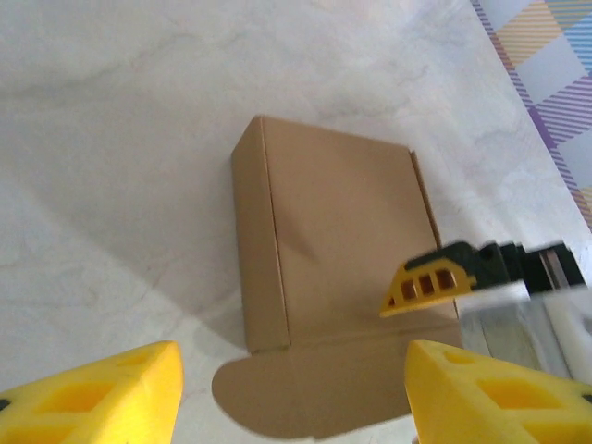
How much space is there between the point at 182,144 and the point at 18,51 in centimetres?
11.9

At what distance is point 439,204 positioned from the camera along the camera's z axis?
396 mm

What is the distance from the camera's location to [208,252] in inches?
9.86

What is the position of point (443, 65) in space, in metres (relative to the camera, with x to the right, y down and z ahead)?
(0.223, -0.231, 0.527)

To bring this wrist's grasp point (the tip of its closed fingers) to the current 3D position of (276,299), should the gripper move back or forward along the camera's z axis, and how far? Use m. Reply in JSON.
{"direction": "forward", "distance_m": 0.118}

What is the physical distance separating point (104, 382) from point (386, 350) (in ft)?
0.595

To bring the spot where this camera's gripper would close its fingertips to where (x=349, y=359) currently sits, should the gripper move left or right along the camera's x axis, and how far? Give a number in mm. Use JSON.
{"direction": "right", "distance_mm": 32}

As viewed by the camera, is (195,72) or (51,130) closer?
(51,130)

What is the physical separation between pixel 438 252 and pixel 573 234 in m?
0.475

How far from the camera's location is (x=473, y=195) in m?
0.435

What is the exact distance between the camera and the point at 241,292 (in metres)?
0.251

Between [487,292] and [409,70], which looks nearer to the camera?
[487,292]

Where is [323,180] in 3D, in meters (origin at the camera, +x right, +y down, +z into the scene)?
(0.023, -0.029, 0.253)

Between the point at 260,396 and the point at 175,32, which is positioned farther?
the point at 175,32

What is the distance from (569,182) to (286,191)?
647 mm

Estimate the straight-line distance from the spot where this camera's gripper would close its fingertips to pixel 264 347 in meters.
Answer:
0.133

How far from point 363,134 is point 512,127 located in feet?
1.098

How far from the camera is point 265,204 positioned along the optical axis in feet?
0.755

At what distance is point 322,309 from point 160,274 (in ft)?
0.341

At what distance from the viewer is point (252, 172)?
0.809 ft

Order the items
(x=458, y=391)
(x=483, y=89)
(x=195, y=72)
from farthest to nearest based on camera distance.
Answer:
(x=483, y=89), (x=195, y=72), (x=458, y=391)

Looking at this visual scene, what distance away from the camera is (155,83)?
28.1cm

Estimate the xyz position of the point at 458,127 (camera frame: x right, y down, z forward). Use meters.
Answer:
(0.223, -0.128, 0.480)

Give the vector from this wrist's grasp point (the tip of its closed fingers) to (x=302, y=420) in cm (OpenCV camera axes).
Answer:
(0.5, 6.0, 8.2)

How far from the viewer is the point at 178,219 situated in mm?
249

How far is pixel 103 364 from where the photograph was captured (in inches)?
3.01

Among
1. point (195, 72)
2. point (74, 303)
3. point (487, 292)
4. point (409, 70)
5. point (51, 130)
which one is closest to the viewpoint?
point (74, 303)
